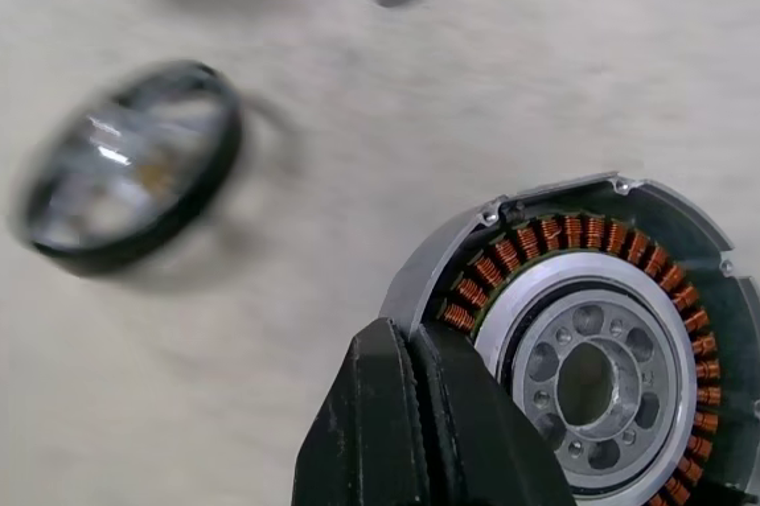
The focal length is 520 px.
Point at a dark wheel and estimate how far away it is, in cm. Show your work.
Location: (131, 168)
Opposite edges: (55, 259), (217, 74)
Span in the image = sqrt((217 - 55)^2 + (259 - 74)^2) = 246 px
Physical span ≈ 8.1 cm
Depth = focal length * physical span / span in the image = 520 * 8.1 / 246 = 17.1 cm
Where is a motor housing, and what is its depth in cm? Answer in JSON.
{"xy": [598, 383], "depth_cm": 11.1}
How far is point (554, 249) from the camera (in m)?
0.108
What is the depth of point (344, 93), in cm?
18.9
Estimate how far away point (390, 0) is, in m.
0.203
